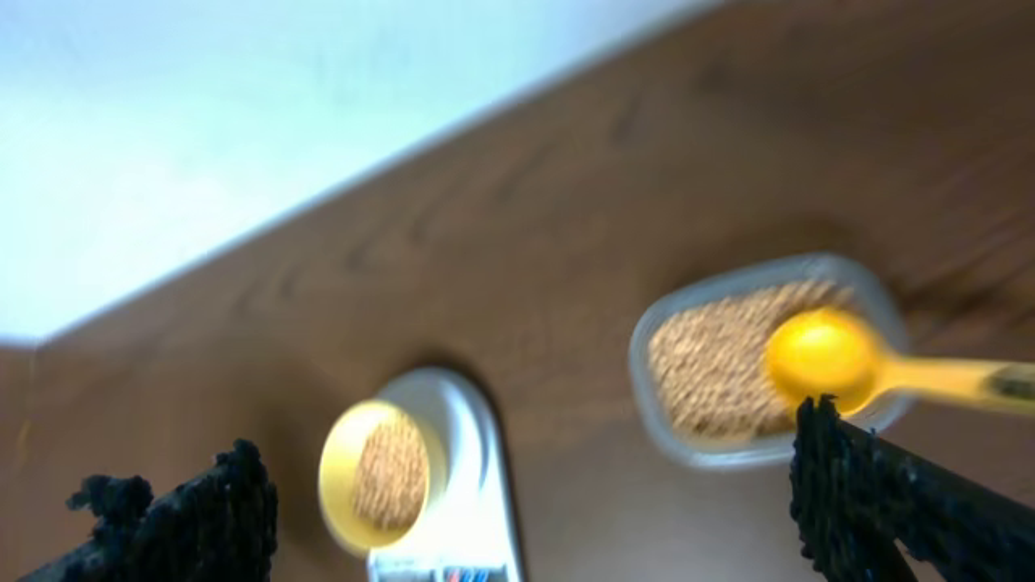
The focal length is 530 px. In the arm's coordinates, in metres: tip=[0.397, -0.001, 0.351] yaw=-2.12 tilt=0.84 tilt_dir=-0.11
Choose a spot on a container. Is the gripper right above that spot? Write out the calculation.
Container: at (702, 453)
Spot straight below the gripper: (702, 462)
Gap right in the image ~ 0.000 m
Gap up in the image ~ 0.006 m
Image right, in the arm's axes = (cos(yaw), sin(yaw)) = (cos(-2.12), sin(-2.12)) = (-0.522, -0.853)
Image up, in the arm's axes = (-sin(yaw), cos(yaw)) = (0.853, -0.522)
Move = gap right * image right + gap up * image up = 0.000 * (-0.522, -0.853) + 0.006 * (0.853, -0.522) = (0.005, -0.003) m
Goal = tip + move = (0.397, -0.001) + (0.005, -0.003) = (0.402, -0.004) m
Length of the move = sqrt(0.005**2 + (-0.003)**2) = 0.006 m
Lined up (within 0.02 m)? 0.006 < 0.02, so yes
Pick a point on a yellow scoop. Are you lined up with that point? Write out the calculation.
Yellow scoop: at (828, 356)
Spot straight below the gripper: (702, 462)
Gap right in the image ~ 0.082 m
Gap up in the image ~ 0.064 m
Image right, in the arm's axes = (cos(yaw), sin(yaw)) = (cos(-2.12), sin(-2.12)) = (-0.522, -0.853)
Image up, in the arm's axes = (-sin(yaw), cos(yaw)) = (0.853, -0.522)
Move = gap right * image right + gap up * image up = 0.082 * (-0.522, -0.853) + 0.064 * (0.853, -0.522) = (0.012, -0.103) m
Goal = tip + move = (0.397, -0.001) + (0.012, -0.103) = (0.409, -0.104) m
Length of the move = sqrt(0.012**2 + (-0.103)**2) = 0.104 m
Lined up (within 0.02 m)? 0.104 >= 0.02, so no
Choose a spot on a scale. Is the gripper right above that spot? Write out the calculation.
Scale: at (458, 548)
Spot straight below the gripper: (702, 462)
Gap right in the image ~ -0.217 m
Gap up in the image ~ -0.074 m
Image right, in the arm's axes = (cos(yaw), sin(yaw)) = (cos(-2.12), sin(-2.12)) = (-0.522, -0.853)
Image up, in the arm's axes = (-sin(yaw), cos(yaw)) = (0.853, -0.522)
Move = gap right * image right + gap up * image up = -0.217 * (-0.522, -0.853) + (-0.074) * (0.853, -0.522) = (0.050, 0.224) m
Goal = tip + move = (0.397, -0.001) + (0.050, 0.224) = (0.447, 0.223) m
Length of the move = sqrt(0.050**2 + 0.224**2) = 0.230 m
Lined up (within 0.02 m)? 0.230 >= 0.02, so no
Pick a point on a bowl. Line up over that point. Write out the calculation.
Bowl: at (358, 534)
Spot straight below the gripper: (702, 462)
Gap right in the image ~ -0.286 m
Gap up in the image ~ -0.061 m
Image right, in the arm's axes = (cos(yaw), sin(yaw)) = (cos(-2.12), sin(-2.12)) = (-0.522, -0.853)
Image up, in the arm's axes = (-sin(yaw), cos(yaw)) = (0.853, -0.522)
Move = gap right * image right + gap up * image up = -0.286 * (-0.522, -0.853) + (-0.061) * (0.853, -0.522) = (0.097, 0.276) m
Goal = tip + move = (0.397, -0.001) + (0.097, 0.276) = (0.494, 0.275) m
Length of the move = sqrt(0.097**2 + 0.276**2) = 0.293 m
Lined up before the move (within 0.02 m)? 0.293 >= 0.02, so no
